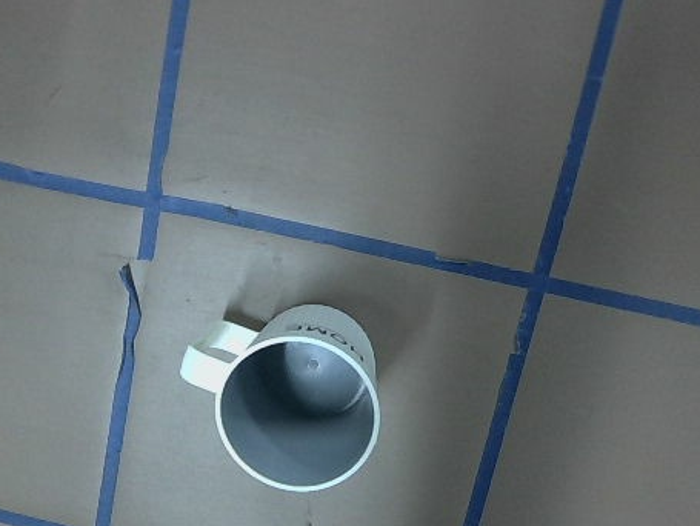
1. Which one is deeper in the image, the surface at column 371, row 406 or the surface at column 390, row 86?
The surface at column 390, row 86.
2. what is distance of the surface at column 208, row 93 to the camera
42.8cm.
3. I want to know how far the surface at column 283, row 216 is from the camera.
43.7cm.
